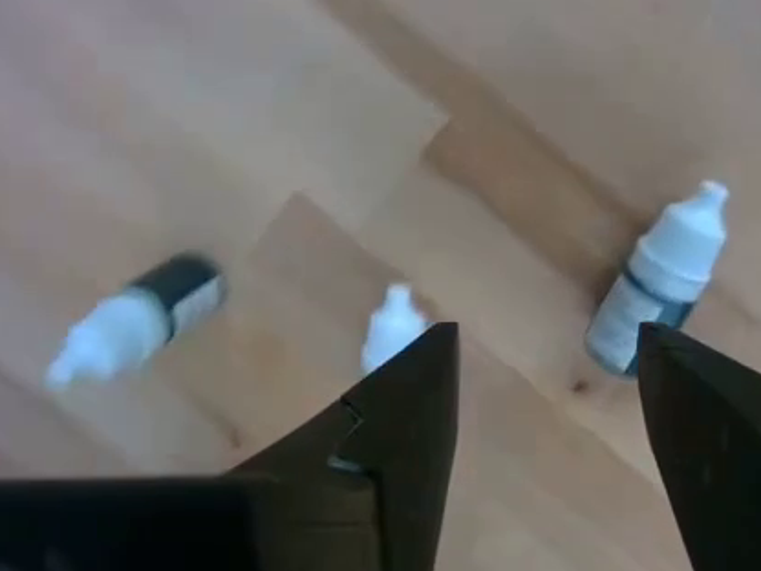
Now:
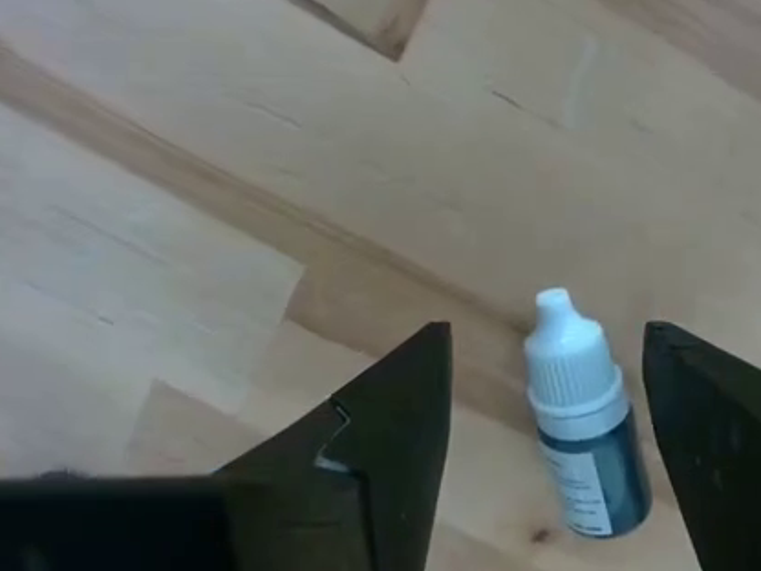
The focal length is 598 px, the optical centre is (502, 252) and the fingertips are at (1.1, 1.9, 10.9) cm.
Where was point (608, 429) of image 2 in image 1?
[688, 300]
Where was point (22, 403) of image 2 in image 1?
[175, 188]
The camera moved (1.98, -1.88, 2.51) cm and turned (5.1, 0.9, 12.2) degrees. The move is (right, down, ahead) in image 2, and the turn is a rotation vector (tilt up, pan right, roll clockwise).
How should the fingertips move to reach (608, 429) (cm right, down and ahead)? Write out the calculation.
Match in image 1: (688, 300)
Lens distortion: small
Corrected for the turn = (688, 300) rotated by (-5.1, -0.9, -12.2) degrees = (691, 314)
Disparity in y = 314 - 429 = -115 px
Pixels from centre = 314 - 252 = 62 px
Depth = (focal length * move down - pixels from centre * move ahead) / disparity = (598 * (-1.88) - 62 * 2.51) / (-115) = (-1124.24 - 155.62) / (-115) = -1279.86 / (-115) = 11.1 cm
Right of the camera = (x - centre x) * depth / focal length = (608 - 502) * 11.1 / 598 = 2.0 cm
Down from the camera = (y - centre y) * depth / focal length = (429 - 252) * 11.1 / 598 = 3.3 cm
From the fingertips = (right, down, depth) - fingertips = (2.0, 3.3, 11.1) - (1.1, 1.9, 10.9) = (0.9, 1.4, 0.2) cm
Between the fingers? maybe
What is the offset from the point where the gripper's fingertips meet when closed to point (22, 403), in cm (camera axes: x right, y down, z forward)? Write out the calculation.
Match in image 1: (175, 188)
Lens distortion: small
Corrected for the turn = (175, 188) rotated by (-5.1, -0.9, -12.2) degrees = (162, 313)
Disparity in x = 162 - 22 = 140 px
Pixels from centre = 162 - 502 = -340 px
Depth = (focal length * move right - pixels from centre * move ahead) / disparity = (598 * 1.98 - (-340) * 2.51) / 140 = (1184.04 - (-853.4)) / 140 = 2037.44 / 140 = 14.6 cm
Right of the camera ~ -11.9 cm
Down from the camera ~ 3.7 cm
From the fingertips = (right, down, depth) - fingertips = (-11.9, 3.7, 14.6) - (1.1, 1.9, 10.9) = (-13.0, 1.8, 3.7) cm
Between the fingers? no
